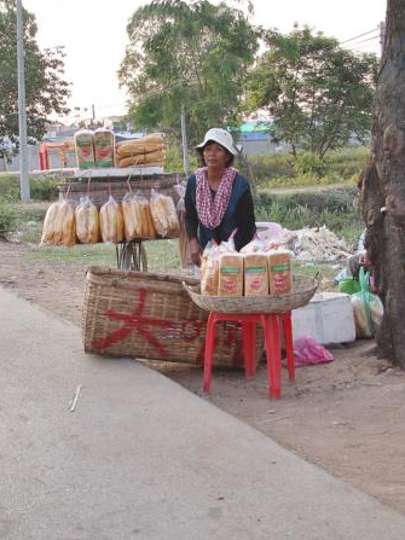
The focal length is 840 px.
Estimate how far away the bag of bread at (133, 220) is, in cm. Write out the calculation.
Opposite edges: (129, 193), (135, 240)
True size ≈ 36.7 cm
Size in pixels = √((135 - 129)² + (240 - 193)²) = 47 px
Depth = focal length · true size / size in pixels = 840 · 36.7 / 47 = 655.9 cm
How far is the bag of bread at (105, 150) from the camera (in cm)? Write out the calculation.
Opposite edges: (104, 129), (104, 167)
True size ≈ 31.7 cm
Size in pixels = 167 - 129 = 38 px
Depth = focal length · true size / size in pixels = 840 · 31.7 / 38 = 700.7 cm
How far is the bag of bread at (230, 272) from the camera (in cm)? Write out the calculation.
Opposite edges: (231, 252), (231, 297)
True size ≈ 26.6 cm
Size in pixels = 297 - 252 = 45 px
Depth = focal length · true size / size in pixels = 840 · 26.6 / 45 = 496.5 cm
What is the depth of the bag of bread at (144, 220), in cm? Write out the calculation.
Opposite edges: (141, 195), (147, 240)
True size ≈ 35.8 cm
Size in pixels = √((147 - 141)² + (240 - 195)²) = 45 px
Depth = focal length · true size / size in pixels = 840 · 35.8 / 45 = 668.3 cm
